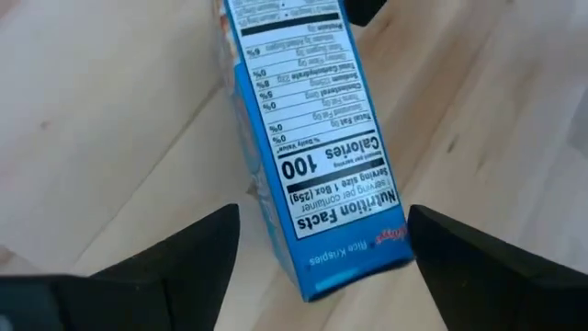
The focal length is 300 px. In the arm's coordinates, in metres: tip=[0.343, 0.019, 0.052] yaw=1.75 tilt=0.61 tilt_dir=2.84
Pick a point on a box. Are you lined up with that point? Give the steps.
Box: pixel (317, 157)
Going straight down, the gripper lands at: (325, 217)
Error right in the image ≈ -0.011 m
Error up in the image ≈ 0.017 m
Image right, in the arm's axes = (cos(yaw), sin(yaw)) = (cos(1.75), sin(1.75)) = (-0.178, 0.984)
Image up, in the arm's axes = (-sin(yaw), cos(yaw)) = (-0.984, -0.178)
Move = error right × image right + error up × image up = -0.011 × (-0.178, 0.984) + 0.017 × (-0.984, -0.178) = (-0.015, -0.014) m
New position = tip + move = (0.343, 0.019) + (-0.015, -0.014) = (0.328, 0.005) m
Length of the move = √((-0.015)² + (-0.014)²) = 0.021 m
Lined up (within 0.02 m)? 0.021 ≥ 0.02, so no
